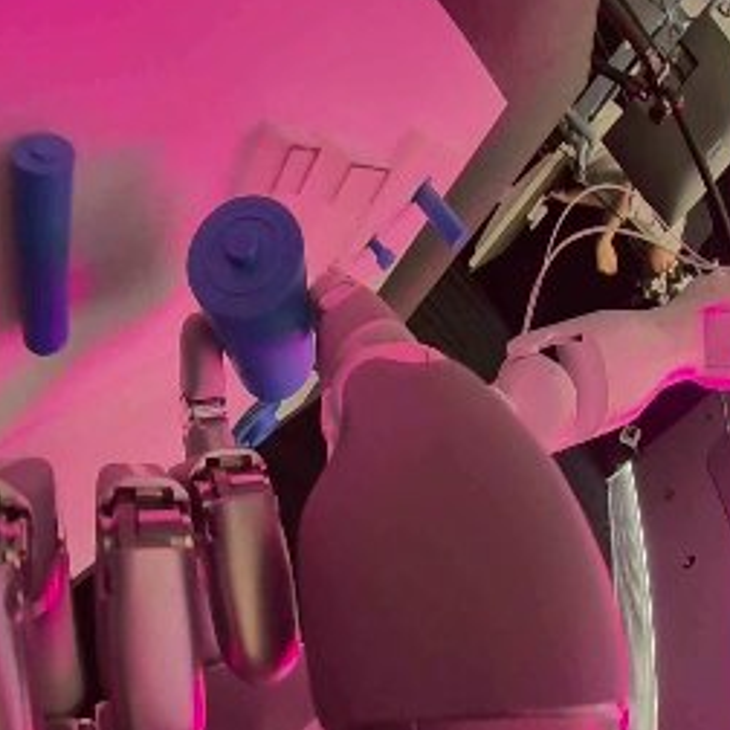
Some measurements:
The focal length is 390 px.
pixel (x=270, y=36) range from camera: 10 centimeters.
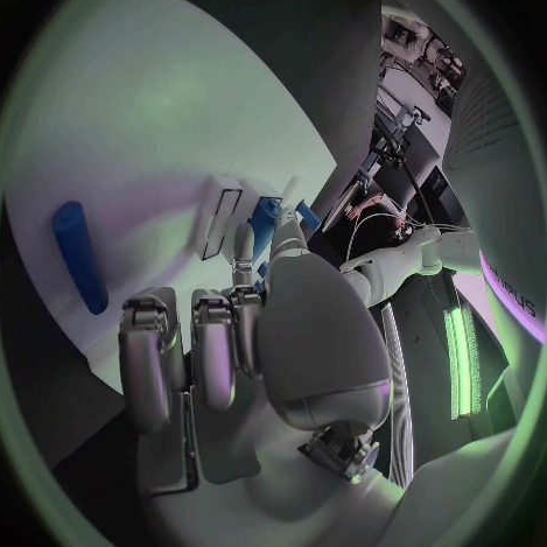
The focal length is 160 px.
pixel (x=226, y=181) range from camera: 9 centimeters.
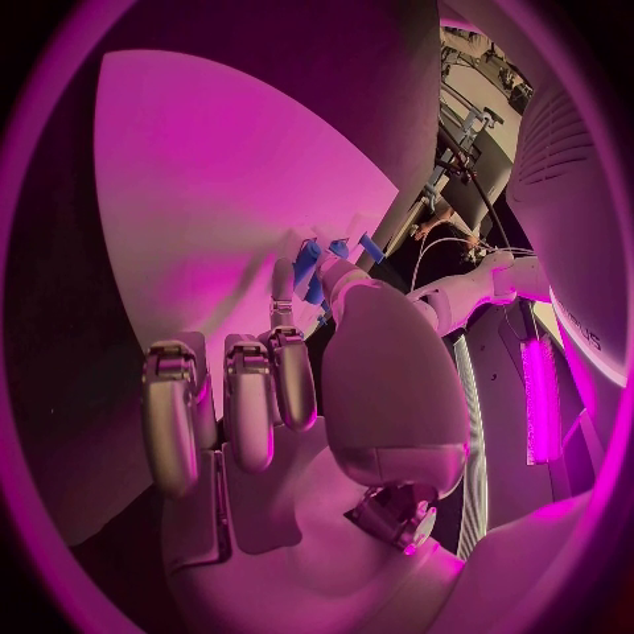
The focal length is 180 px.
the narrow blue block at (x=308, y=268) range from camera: 13 centimeters.
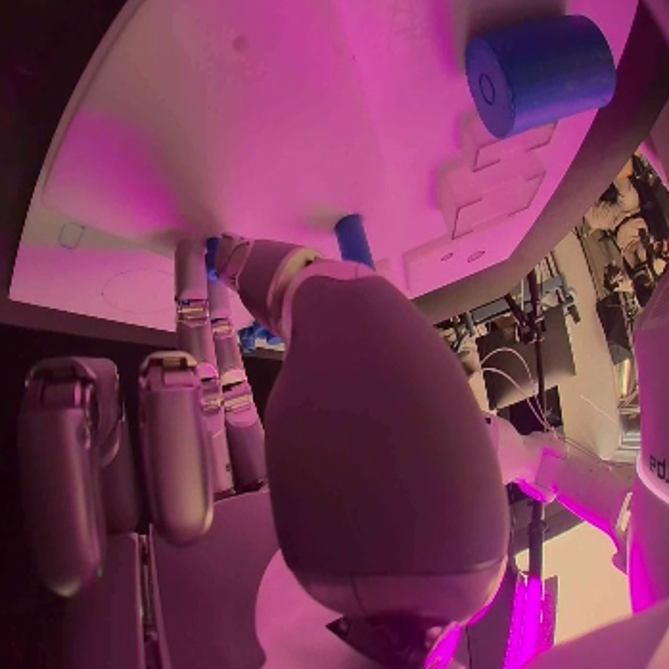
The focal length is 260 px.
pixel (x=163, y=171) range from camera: 8 centimeters.
